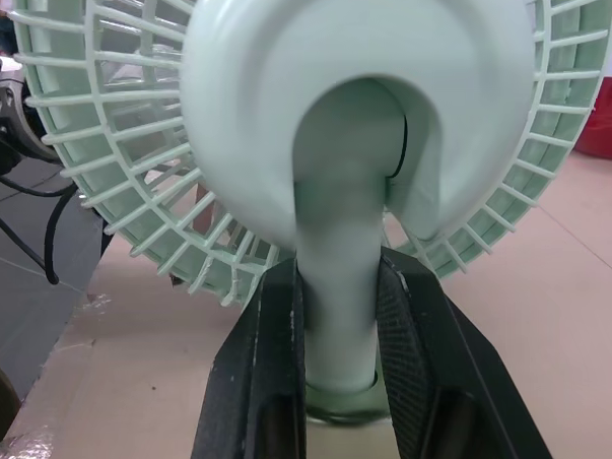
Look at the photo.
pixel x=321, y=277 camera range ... 3 inches
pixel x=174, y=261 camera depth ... 4 inches
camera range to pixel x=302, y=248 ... 3 inches
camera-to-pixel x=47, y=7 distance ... 3 inches
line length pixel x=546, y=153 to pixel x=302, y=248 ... 3 inches
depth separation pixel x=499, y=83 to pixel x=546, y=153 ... 2 inches
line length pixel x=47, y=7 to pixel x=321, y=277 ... 3 inches
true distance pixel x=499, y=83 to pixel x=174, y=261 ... 3 inches
